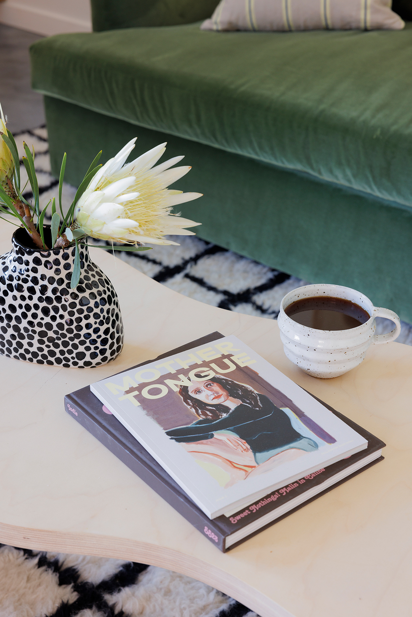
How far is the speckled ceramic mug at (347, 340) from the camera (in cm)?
54.7
